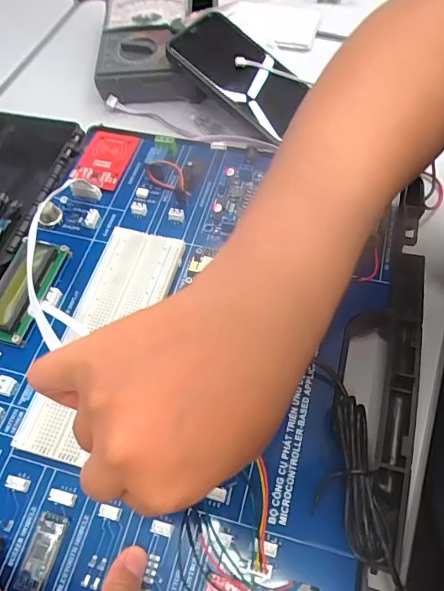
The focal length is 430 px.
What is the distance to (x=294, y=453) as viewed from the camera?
250 mm

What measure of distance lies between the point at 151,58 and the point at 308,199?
34.1cm

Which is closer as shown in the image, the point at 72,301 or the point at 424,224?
the point at 72,301

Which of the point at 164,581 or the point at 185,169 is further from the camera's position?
the point at 185,169

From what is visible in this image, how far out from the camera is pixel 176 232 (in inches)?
13.26

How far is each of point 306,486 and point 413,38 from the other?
0.774 feet

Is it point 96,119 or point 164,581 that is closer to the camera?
point 164,581

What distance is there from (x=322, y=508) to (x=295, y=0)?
1.755 feet

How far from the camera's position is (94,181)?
1.167 feet

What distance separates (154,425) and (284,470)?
0.126m

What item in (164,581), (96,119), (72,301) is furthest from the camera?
(96,119)

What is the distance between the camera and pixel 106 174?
0.359 m

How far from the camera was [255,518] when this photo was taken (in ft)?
0.763

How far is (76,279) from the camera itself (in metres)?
0.316

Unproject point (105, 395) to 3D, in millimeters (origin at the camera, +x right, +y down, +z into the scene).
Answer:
(-42, 36, 156)

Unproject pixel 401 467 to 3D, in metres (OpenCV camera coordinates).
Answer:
(0.102, 0.098, 0.242)

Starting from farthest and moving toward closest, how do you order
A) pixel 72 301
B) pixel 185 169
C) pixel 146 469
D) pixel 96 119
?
pixel 96 119
pixel 185 169
pixel 72 301
pixel 146 469

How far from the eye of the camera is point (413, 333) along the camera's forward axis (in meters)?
0.280

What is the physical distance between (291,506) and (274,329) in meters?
0.131

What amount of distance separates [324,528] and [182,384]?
139 mm

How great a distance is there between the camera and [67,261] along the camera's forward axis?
0.323 m

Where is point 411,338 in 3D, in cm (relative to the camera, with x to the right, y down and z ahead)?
(12.3, 2.8, 28.0)

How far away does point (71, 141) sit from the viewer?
1.240ft
